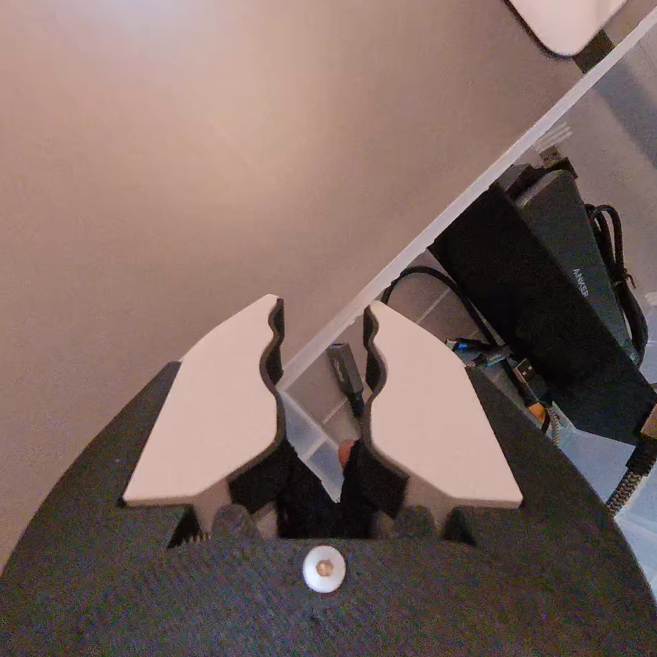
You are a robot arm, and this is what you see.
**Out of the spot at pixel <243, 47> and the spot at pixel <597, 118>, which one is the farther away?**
The spot at pixel <597, 118>

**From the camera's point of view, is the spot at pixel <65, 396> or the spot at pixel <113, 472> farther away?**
The spot at pixel <65, 396>

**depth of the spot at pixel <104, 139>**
191mm

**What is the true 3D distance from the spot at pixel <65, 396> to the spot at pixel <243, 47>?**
226mm

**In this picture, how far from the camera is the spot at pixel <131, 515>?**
60mm

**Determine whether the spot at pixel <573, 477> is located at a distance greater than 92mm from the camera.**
No

